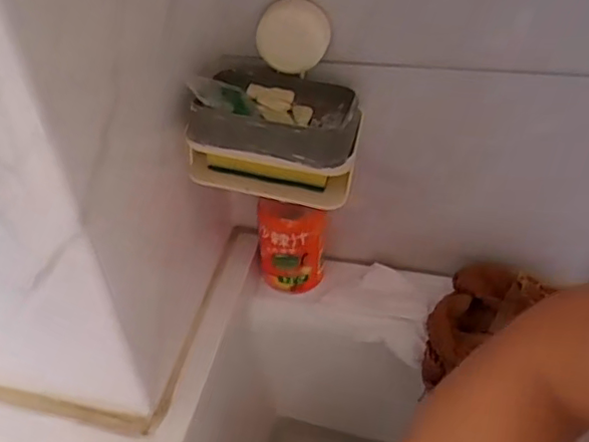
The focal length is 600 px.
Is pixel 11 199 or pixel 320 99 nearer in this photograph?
pixel 11 199

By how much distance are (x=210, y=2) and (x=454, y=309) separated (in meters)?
0.33

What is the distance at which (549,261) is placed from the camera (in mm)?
562

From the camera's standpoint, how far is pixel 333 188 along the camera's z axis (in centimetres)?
46.5

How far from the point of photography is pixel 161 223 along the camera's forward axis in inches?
21.86

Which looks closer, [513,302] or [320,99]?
[320,99]

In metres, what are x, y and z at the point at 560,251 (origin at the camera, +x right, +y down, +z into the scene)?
(0.231, 0.026, 0.554)

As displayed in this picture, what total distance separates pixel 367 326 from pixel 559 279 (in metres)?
0.18

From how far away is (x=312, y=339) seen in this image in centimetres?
59.7

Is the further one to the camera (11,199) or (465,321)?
(465,321)

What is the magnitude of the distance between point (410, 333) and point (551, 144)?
20.1cm

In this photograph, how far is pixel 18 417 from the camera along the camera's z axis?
19.21 inches

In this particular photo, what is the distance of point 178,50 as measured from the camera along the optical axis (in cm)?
49.5

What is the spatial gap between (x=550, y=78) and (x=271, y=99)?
202mm

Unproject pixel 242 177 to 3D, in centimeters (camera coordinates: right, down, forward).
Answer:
(-4.2, -3.5, 47.8)

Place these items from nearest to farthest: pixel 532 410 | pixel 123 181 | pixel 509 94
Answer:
1. pixel 532 410
2. pixel 509 94
3. pixel 123 181

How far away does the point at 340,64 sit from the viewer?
18.60 inches

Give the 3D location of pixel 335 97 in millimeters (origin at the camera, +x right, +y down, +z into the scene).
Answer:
(31, -95, 469)

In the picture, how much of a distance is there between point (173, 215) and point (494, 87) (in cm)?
29.2

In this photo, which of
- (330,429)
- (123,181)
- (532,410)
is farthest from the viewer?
(330,429)

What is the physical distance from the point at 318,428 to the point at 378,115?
35.8 centimetres

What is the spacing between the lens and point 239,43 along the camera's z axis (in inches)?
19.03

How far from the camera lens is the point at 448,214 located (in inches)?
21.66
